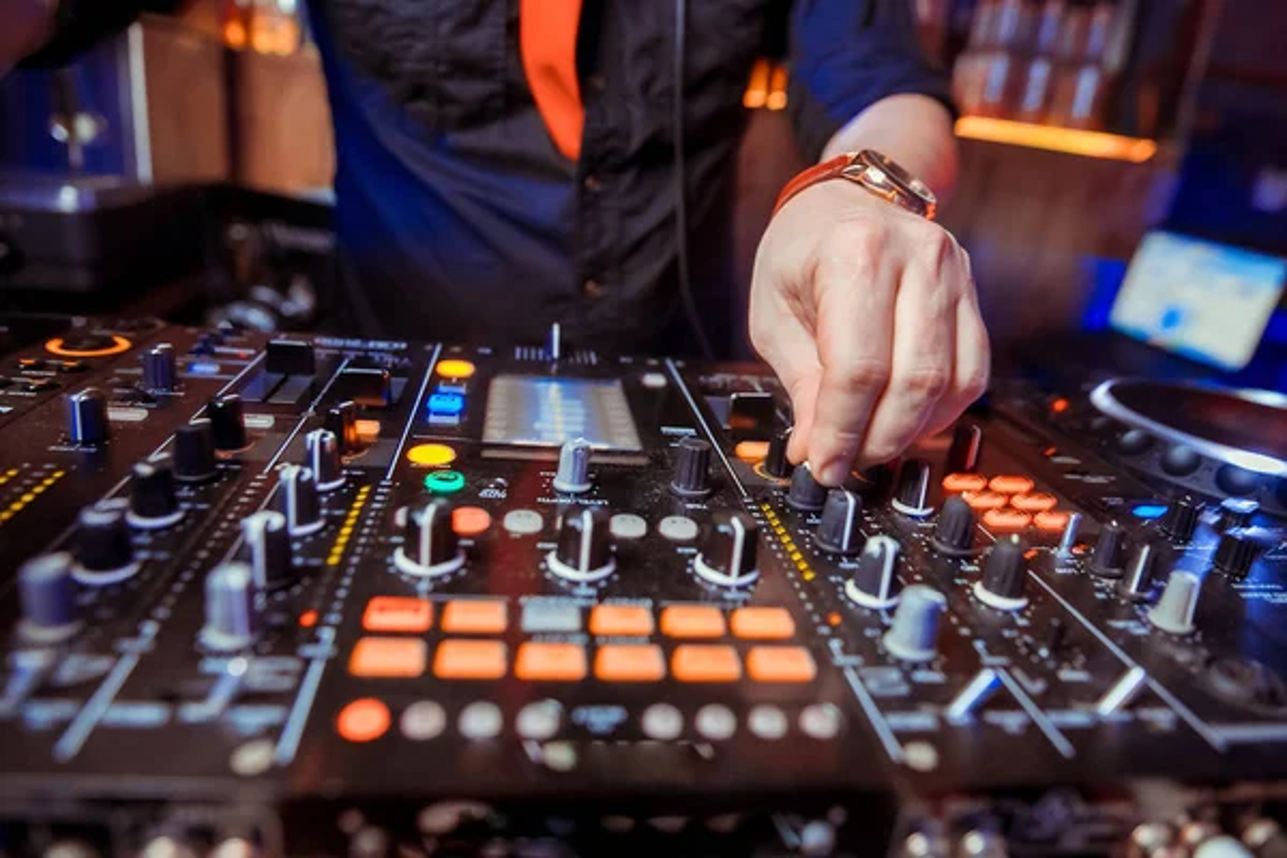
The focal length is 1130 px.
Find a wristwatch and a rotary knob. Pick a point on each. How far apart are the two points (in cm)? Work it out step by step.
Wristwatch: at (869, 181), depth ~ 48.2 cm
Rotary knob: at (230, 608), depth ~ 30.1 cm
Difference across the image ~ 25.7 cm
Depth difference = 48.2 - 30.1 = 18.1 cm
Distance = sqrt(difference across the image**2 + depth difference**2) = sqrt(25.7**2 + 18.1**2) = 31.4 cm
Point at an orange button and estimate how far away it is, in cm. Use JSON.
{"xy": [389, 657], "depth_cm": 30.3}
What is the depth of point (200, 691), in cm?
28.6
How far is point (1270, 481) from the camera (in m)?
0.480
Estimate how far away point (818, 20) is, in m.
0.685
